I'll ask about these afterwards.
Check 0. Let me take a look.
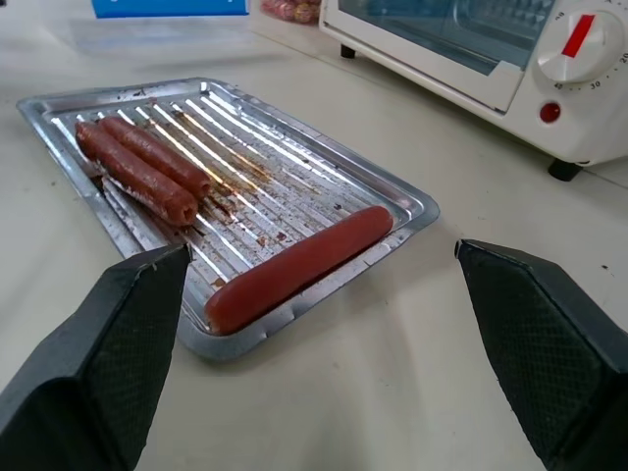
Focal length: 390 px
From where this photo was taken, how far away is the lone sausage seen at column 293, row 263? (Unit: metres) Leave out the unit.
0.145
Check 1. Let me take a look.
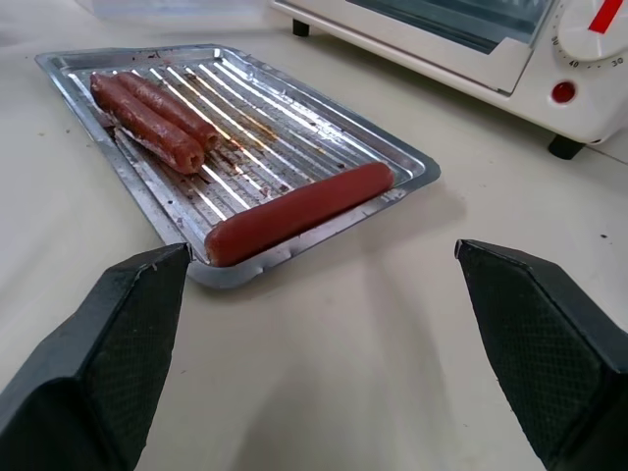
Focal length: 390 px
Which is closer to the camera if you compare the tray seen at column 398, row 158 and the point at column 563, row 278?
point at column 563, row 278
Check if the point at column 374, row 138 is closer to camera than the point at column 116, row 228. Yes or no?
No
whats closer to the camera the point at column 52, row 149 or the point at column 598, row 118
point at column 52, row 149
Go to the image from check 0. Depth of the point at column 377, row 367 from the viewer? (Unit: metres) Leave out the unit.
0.137
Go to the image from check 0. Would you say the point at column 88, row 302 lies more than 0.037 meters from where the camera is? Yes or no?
Yes
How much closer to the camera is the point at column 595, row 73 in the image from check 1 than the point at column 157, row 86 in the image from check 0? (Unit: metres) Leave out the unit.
0.060
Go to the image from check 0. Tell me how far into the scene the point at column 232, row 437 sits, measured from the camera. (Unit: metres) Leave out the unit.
0.112
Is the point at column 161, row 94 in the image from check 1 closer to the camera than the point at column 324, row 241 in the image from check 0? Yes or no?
No
